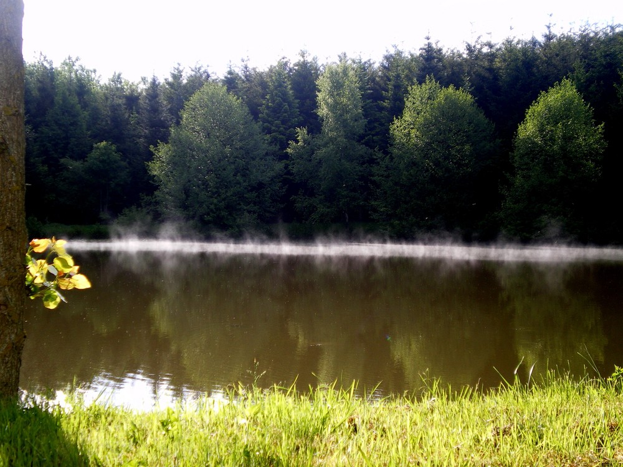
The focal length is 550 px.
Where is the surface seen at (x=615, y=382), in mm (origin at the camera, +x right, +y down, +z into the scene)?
(2035, 1000, 3684)

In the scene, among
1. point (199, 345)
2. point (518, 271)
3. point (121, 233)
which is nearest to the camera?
point (199, 345)

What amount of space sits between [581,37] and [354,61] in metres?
14.6

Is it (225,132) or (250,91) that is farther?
(250,91)

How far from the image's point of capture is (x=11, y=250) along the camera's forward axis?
2891 mm

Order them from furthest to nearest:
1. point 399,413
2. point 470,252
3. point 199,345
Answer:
1. point 470,252
2. point 199,345
3. point 399,413

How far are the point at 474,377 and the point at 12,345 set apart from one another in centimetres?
423

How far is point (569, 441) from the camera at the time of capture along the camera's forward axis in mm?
2617

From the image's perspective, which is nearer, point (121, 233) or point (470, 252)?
point (470, 252)

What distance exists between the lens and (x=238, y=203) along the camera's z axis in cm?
3180

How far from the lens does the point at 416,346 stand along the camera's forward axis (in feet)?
22.6

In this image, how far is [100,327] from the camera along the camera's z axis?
7742 mm

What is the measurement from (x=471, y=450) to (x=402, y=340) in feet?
15.3

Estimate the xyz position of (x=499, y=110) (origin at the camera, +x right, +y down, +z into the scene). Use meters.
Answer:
(11.34, -7.43, 33.19)

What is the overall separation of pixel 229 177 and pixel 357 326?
24.8 metres

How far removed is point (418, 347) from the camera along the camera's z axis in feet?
22.4

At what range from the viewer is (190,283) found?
12.7m

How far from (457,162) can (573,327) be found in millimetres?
22848

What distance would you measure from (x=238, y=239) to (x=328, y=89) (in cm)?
1037

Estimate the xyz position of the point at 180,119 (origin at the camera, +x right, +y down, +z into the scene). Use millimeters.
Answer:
(-9245, -8015, 38750)

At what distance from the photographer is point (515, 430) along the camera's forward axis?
2.82 metres

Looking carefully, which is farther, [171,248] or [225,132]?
[225,132]

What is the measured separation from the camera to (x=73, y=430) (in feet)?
8.82
